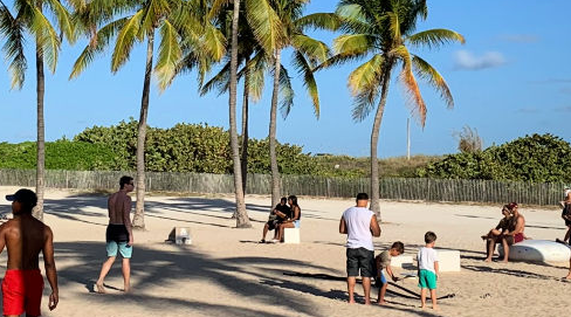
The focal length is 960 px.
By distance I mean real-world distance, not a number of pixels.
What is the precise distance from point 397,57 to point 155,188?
2399cm

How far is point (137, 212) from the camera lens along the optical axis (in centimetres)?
2685

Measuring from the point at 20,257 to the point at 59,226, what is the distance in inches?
833

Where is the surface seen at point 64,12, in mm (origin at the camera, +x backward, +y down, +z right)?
(-23622, -3645, -5500)

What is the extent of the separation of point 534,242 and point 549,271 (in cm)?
202

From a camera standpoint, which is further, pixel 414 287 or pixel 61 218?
pixel 61 218

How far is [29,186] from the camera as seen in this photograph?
54.4m

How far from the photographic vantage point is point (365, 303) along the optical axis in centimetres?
1245

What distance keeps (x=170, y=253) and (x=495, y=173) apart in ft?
94.9

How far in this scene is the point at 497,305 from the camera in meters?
12.5

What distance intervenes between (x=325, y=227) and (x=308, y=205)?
12.9 meters

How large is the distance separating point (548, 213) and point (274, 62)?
47.6 ft

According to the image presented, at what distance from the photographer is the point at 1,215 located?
1227 inches

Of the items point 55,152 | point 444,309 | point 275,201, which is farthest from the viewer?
point 55,152

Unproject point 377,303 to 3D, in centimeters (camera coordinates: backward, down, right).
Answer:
(-1256, 188, 119)

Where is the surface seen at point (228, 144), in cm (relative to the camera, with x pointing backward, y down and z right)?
(-5585, -83, -332)

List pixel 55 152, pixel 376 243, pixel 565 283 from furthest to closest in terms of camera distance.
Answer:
pixel 55 152 > pixel 376 243 > pixel 565 283

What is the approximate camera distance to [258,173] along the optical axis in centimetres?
5004

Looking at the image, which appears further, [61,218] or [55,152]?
[55,152]

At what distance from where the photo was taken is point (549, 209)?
39.9m

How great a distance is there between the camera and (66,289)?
13.3 metres

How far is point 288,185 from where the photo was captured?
48.9m

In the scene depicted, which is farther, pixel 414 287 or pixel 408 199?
pixel 408 199
